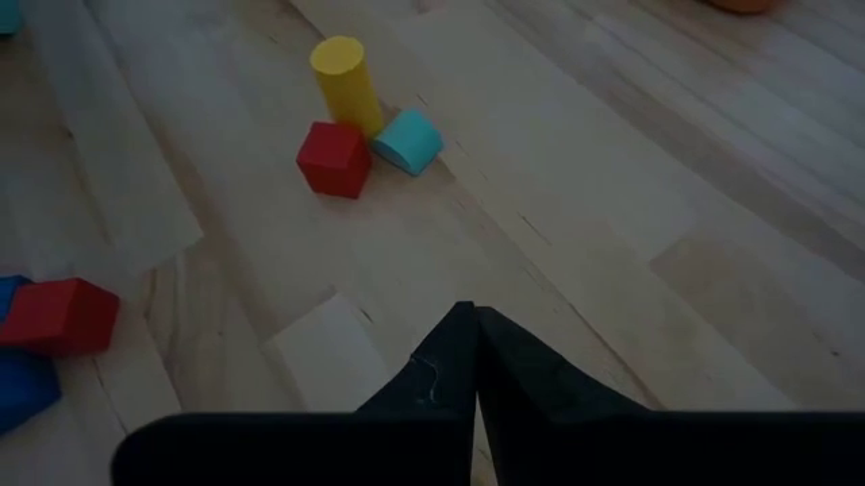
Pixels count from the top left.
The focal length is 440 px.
Is the right half of the image free of the blue cube at pixel (x=29, y=375)?
yes
If a hook dragged the blue cube at pixel (x=29, y=375) horizontally until it lined up with the picture's centre, would it move left or right?
right
Treated as a south-up map, would the blue rounded block at pixel (x=407, y=143) lie to the south of the blue cube at pixel (x=29, y=375)?
yes
